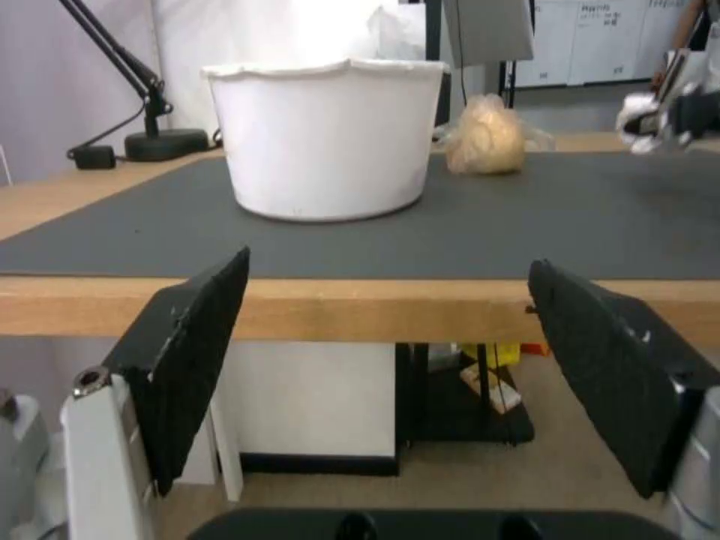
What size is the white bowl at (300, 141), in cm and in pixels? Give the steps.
Actual size ≈ 18.4 cm
Edges: (224, 145), (431, 135)
Size in the image = sqrt((431 - 224)^2 + (145 - 135)^2) = 207 px
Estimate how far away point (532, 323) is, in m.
0.21
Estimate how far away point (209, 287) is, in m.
0.10
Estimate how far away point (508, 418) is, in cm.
118.8
